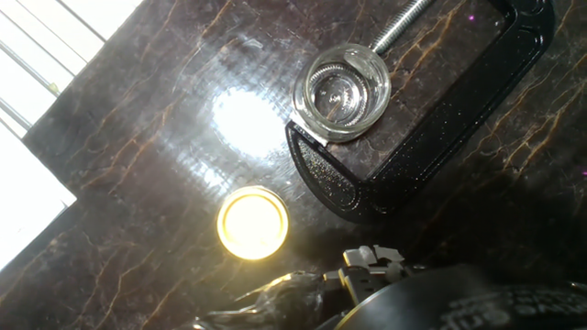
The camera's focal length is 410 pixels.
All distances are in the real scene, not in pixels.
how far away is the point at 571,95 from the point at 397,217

21.4 cm

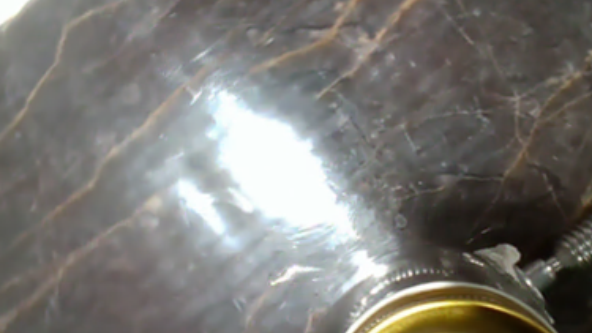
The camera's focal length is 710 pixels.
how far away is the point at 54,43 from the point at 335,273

14.1 cm

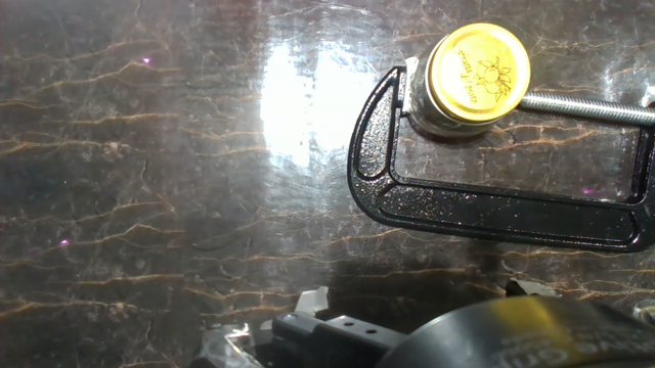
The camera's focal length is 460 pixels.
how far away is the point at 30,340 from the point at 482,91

44.9 cm

